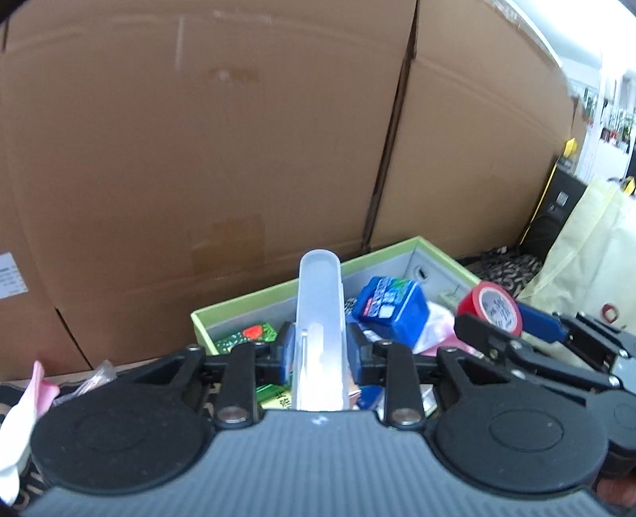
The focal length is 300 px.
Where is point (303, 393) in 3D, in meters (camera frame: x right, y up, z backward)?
(-0.006, -0.054, -0.109)

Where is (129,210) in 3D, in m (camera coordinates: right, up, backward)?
(-0.144, 0.037, -0.189)

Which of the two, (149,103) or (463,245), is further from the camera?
(463,245)

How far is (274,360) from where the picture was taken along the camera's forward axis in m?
0.100

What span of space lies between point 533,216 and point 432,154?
486mm

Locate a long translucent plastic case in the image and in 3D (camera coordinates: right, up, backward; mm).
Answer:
(320, 310), at (1, -26, -146)

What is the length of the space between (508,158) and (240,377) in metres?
0.522

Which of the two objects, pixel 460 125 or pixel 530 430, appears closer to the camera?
pixel 530 430

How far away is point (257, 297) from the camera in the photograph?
0.820ft

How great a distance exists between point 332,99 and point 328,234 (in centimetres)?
14.1

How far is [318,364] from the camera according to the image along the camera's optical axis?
122 millimetres

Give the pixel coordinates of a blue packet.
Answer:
(392,308)

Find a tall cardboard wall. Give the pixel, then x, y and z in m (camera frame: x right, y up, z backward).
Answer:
(239, 139), at (-0.061, 0.091, -0.207)

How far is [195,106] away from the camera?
17.4cm

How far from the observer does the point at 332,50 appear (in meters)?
0.196

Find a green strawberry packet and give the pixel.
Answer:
(247, 336)

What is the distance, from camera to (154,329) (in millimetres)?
258

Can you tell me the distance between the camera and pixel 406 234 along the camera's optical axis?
14.84 inches

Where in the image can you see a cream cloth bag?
(584, 254)

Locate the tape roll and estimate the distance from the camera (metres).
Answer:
(491, 304), 0.174 metres

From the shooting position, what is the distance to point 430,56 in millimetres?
237

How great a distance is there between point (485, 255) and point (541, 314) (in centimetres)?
44.4

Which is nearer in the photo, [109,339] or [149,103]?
[149,103]
